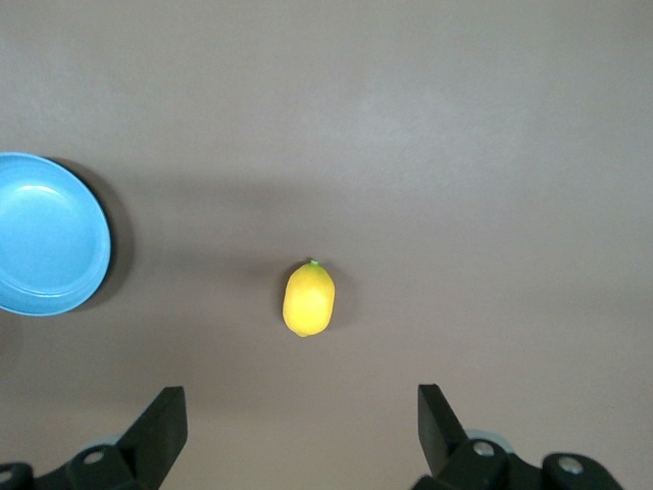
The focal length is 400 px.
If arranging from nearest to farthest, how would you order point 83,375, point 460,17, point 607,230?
point 460,17
point 607,230
point 83,375

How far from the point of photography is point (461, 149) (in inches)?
18.40

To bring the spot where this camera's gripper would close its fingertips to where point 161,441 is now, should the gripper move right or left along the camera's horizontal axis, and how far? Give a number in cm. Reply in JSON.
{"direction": "left", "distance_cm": 4.3}

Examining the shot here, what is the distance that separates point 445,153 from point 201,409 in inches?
18.37

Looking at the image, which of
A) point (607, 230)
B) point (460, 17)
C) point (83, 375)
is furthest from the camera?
point (83, 375)

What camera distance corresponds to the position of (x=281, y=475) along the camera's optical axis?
56.5cm

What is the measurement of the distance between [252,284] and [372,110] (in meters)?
0.258

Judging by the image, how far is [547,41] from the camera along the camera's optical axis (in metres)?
0.441

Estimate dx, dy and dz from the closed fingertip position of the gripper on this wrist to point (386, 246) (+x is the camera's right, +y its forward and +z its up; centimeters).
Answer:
(8.2, 32.9, 6.0)

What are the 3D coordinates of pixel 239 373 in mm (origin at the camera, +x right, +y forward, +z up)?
(-121, 531, -170)

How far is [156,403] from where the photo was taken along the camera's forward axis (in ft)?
0.434

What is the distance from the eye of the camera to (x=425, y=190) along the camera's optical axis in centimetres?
47.8

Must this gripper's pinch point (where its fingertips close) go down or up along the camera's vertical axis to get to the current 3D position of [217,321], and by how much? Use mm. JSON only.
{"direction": "down", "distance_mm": 37}

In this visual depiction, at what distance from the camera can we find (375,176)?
0.475 meters

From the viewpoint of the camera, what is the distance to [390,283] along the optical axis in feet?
1.651

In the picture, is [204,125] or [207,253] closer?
[204,125]

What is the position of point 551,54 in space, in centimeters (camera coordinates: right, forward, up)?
(25.3, 44.4, 21.8)

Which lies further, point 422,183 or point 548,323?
point 548,323

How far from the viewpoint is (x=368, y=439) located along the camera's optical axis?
55.2cm

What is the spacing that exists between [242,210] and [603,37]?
0.459 meters

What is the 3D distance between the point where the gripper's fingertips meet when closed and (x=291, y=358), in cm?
37.6

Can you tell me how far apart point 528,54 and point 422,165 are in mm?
169

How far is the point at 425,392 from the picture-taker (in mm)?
140

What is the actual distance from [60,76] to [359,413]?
56.2 cm

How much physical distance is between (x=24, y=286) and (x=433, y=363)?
1.759 ft

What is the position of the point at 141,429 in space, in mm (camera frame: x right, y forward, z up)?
(-56, 117, -55)
